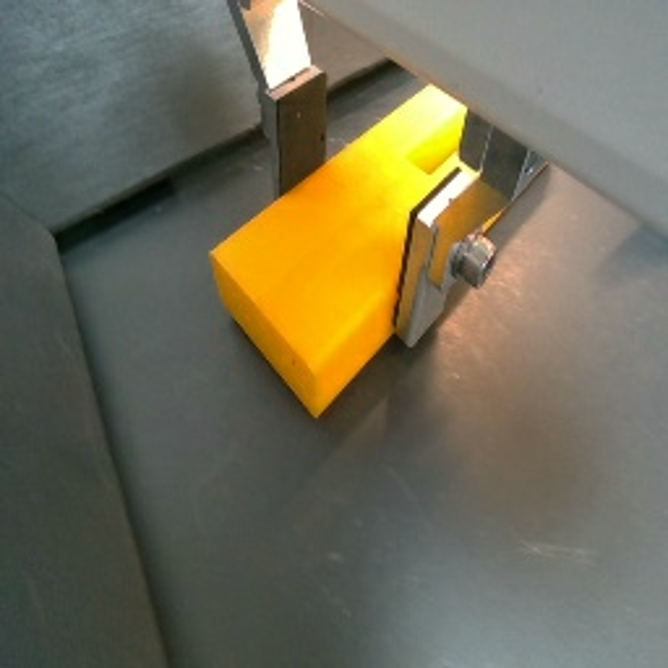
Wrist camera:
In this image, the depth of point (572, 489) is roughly 114 millimeters.
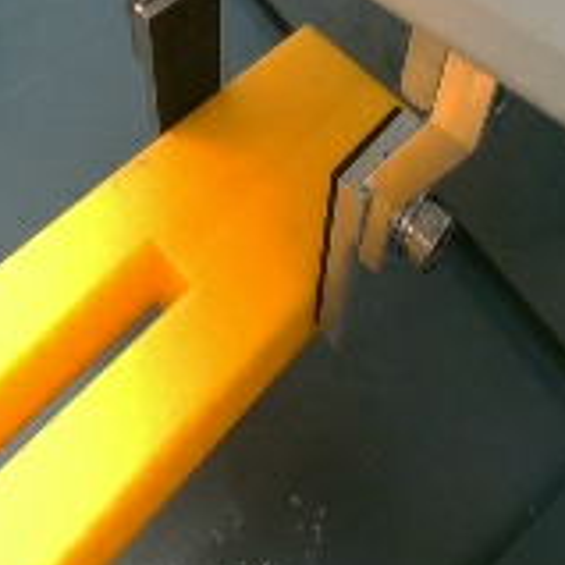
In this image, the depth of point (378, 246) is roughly 119 millimeters.
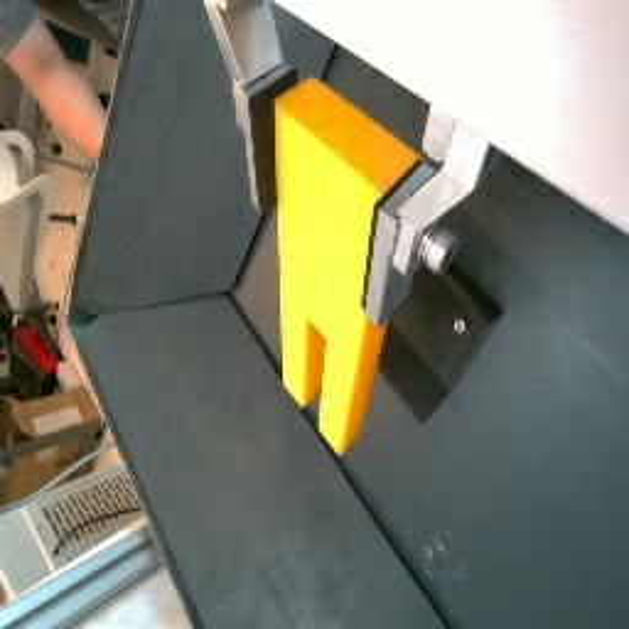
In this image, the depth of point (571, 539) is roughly 333 millimeters.
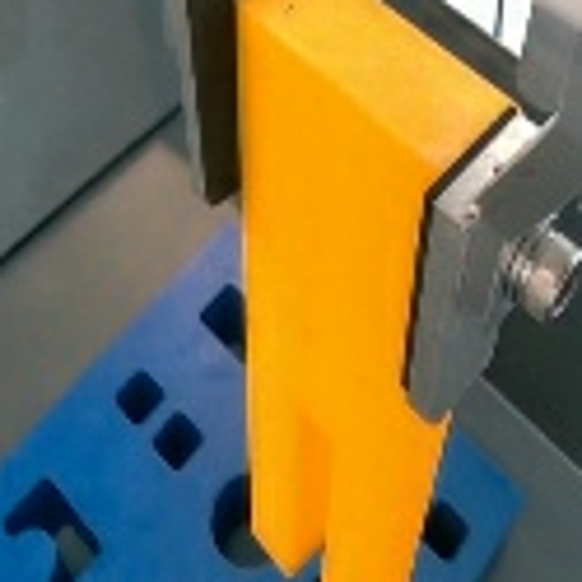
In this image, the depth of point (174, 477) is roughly 399 millimeters.
